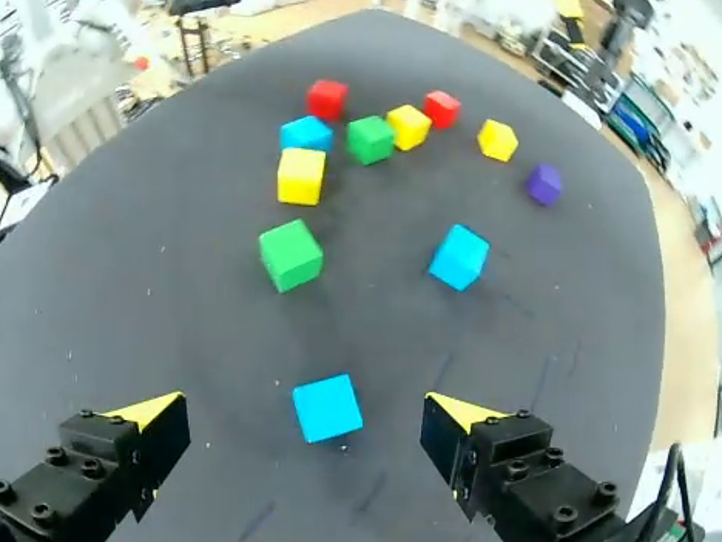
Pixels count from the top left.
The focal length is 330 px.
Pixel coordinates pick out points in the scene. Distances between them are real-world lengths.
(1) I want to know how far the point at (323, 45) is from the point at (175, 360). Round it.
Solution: ~45 centimeters
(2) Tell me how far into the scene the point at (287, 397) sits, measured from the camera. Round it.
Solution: ~18 centimeters
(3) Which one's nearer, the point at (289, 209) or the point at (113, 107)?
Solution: The point at (289, 209)
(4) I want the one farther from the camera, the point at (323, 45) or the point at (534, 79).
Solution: The point at (534, 79)
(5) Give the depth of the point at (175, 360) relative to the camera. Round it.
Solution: ~17 centimeters
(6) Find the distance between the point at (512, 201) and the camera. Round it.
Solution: ~30 centimeters
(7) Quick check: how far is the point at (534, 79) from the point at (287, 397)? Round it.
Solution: ~342 centimeters
